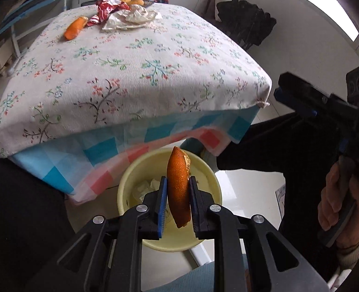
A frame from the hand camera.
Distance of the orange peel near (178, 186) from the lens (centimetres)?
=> approx. 11.0cm
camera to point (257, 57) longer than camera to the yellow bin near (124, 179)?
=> yes
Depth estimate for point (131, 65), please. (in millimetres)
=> approx. 139mm
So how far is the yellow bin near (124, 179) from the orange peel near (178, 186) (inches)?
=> approx. 7.0in
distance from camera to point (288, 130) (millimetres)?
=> approx. 245mm
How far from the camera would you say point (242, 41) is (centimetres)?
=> approx. 90.1cm
